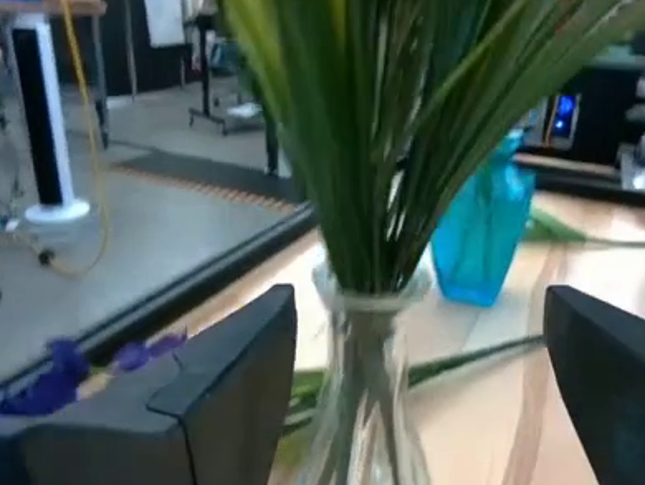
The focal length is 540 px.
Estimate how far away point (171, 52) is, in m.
4.91
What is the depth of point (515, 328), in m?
0.37
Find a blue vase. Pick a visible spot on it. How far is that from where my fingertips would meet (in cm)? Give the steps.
Where the fingertips would meet: at (424, 307), depth ≈ 11.0 cm
Blue vase: at (478, 232), depth ≈ 37.5 cm
Forward = object depth − fingertip depth = 37.5 − 11.0 = 26.5 cm
Right of the fingertips ≈ 6.2 cm
Down from the fingertips ≈ -0.6 cm
Distance = √(forward² + right² + down²) = √(26.5² + 6.2² + (-0.6)²) = 27.2 cm
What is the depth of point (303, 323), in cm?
37.0
